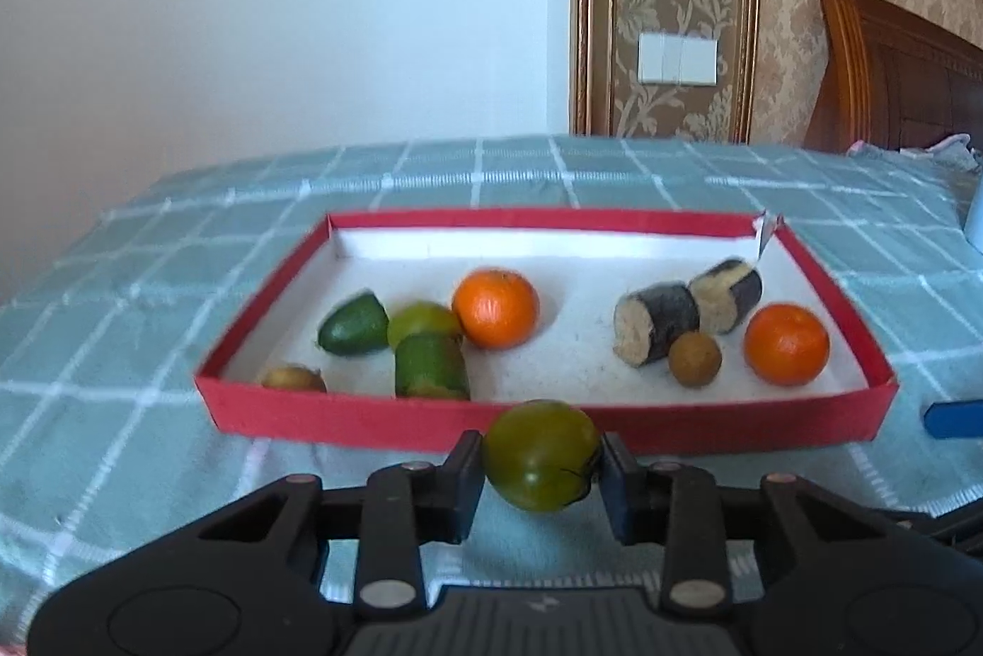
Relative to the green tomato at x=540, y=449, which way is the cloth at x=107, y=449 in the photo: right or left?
left
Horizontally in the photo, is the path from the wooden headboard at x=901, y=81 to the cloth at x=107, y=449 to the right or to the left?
left
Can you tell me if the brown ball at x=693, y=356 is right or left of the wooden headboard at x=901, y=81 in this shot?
left
